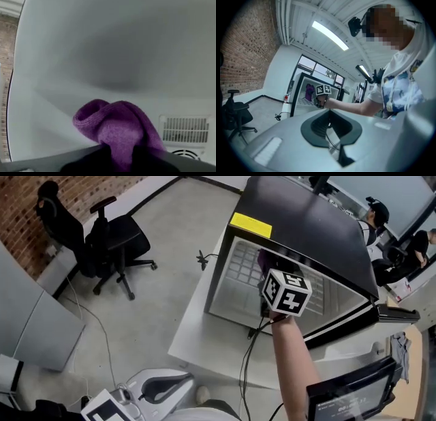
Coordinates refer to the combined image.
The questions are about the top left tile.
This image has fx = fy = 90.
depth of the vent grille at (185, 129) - 114 mm.
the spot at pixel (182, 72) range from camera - 140 mm.
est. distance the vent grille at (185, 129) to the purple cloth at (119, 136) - 131 mm.
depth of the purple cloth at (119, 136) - 80 mm.
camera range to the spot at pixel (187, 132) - 110 mm.
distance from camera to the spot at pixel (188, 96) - 124 mm.
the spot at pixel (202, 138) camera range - 91 mm.
